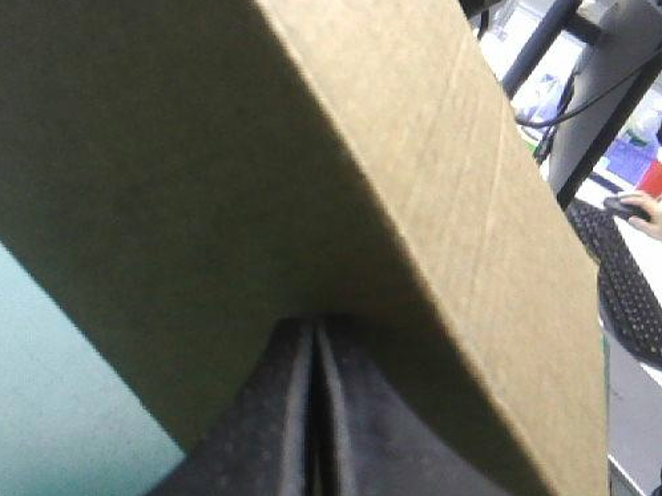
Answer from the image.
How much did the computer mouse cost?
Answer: Can't tell from the photo
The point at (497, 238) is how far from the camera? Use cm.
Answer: About 16 cm.
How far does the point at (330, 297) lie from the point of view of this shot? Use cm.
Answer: About 12 cm.
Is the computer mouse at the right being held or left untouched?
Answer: A hand is on it
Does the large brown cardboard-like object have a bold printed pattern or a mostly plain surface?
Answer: Mostly plain surface
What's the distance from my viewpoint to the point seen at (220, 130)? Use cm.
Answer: About 10 cm.
